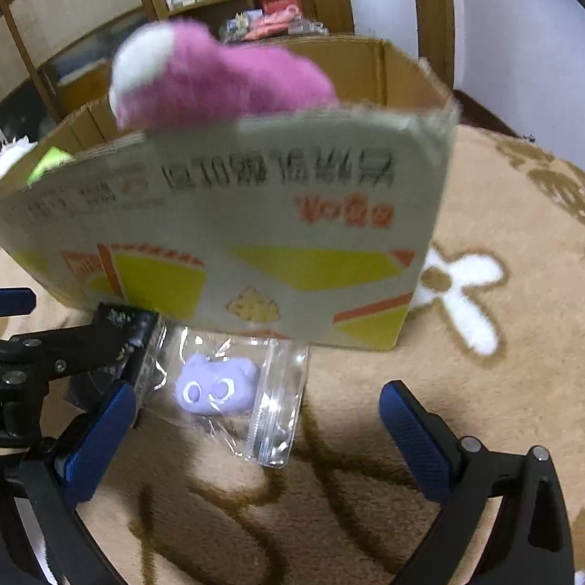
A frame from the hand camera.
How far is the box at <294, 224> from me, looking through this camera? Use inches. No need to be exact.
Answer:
3 in
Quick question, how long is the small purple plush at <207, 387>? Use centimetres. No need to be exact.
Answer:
4 cm
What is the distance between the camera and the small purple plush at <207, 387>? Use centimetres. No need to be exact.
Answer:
12 cm
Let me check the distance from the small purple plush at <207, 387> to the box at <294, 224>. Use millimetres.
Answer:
82 mm
